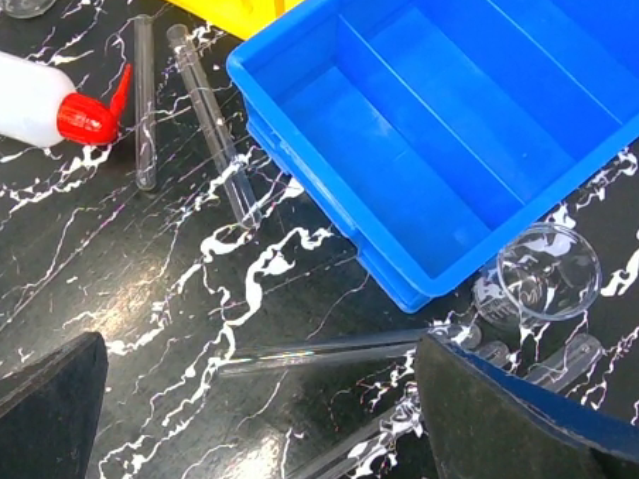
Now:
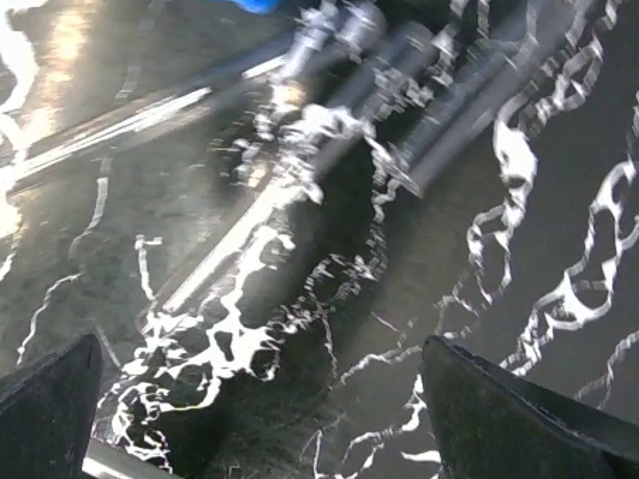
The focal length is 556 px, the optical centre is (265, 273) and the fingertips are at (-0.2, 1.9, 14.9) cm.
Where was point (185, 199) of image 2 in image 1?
[330, 411]
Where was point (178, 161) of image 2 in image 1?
[333, 386]
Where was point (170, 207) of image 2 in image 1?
[317, 414]
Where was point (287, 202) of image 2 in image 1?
[399, 431]
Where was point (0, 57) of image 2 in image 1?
[244, 294]
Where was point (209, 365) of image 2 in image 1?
out of view
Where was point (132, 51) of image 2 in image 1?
[324, 314]
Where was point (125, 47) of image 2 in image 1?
[320, 310]
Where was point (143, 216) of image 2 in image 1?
[297, 416]
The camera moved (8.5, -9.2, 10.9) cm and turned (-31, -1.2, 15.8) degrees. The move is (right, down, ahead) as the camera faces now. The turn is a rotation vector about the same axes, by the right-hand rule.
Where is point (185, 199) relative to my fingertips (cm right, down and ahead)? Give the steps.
Match in image 1: (330, 411)
Lens distortion: small
Corrected for the turn = (330, 411) rotated by (31, 1.2, -15.8) degrees = (337, 80)
Shift in x = 337 - 185 = 152 px
Pixels from centre = 337 - 265 = 72 px
Depth = (focal length * move right - pixels from centre * move ahead) / shift = (556 * 8.5 - 72 * 10.9) / 152 = (4726 - 784.8) / 152 = 3941.2 / 152 = 25.9 cm
Right of the camera = (x - centre x) * depth / focal length = (185 - 265) * 25.9 / 556 = -3.7 cm
Down from the camera = (y - centre y) * depth / focal length = (199 - 273) * 25.9 / 556 = -3.4 cm
From the fingertips = (right, down, depth) - fingertips = (-3.7, -3.4, 25.9) - (-0.2, 1.9, 14.9) = (-3.5, -5.3, 11.0) cm
Between the fingers? no
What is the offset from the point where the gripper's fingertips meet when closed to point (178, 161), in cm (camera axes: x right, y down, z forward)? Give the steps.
Match in image 1: (333, 386)
Lens distortion: small
Corrected for the turn = (333, 386) rotated by (31, 1.2, -15.8) degrees = (335, 53)
Shift in x = 335 - 178 = 157 px
Pixels from centre = 335 - 265 = 70 px
Depth = (focal length * move right - pixels from centre * move ahead) / shift = (556 * 8.5 - 70 * 10.9) / 157 = (4726 - 763) / 157 = 3963 / 157 = 25.2 cm
Right of the camera = (x - centre x) * depth / focal length = (178 - 265) * 25.2 / 556 = -3.9 cm
Down from the camera = (y - centre y) * depth / focal length = (161 - 273) * 25.2 / 556 = -5.1 cm
From the fingertips = (right, down, depth) - fingertips = (-3.9, -5.1, 25.2) - (-0.2, 1.9, 14.9) = (-3.7, -7.0, 10.3) cm
Between the fingers? no
